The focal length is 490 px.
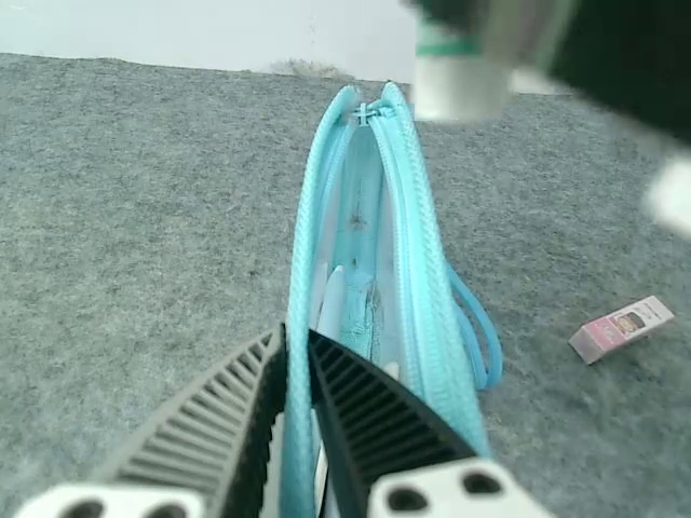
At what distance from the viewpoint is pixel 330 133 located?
0.171 meters

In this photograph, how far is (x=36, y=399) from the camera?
0.993 feet

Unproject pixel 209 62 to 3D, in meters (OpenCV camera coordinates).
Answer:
(-0.156, -0.244, 0.578)

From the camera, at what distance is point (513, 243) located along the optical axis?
0.415 m

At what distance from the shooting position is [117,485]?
0.077m

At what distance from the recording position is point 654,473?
29.9cm

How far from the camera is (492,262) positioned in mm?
399

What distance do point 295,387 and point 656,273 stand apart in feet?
1.297

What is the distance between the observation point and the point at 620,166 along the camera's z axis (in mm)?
499

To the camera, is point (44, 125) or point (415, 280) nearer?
point (415, 280)

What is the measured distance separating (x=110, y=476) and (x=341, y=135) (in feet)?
0.425

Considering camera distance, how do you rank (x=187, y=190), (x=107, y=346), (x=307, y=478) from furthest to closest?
(x=187, y=190) > (x=107, y=346) > (x=307, y=478)

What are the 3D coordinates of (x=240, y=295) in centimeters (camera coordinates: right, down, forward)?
(-7.6, 2.0, 36.4)

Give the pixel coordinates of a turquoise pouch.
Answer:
[373,216]

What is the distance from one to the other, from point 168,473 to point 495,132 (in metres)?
0.513

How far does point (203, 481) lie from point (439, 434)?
4.2cm

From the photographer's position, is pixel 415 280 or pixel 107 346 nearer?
pixel 415 280

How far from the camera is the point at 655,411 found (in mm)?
324
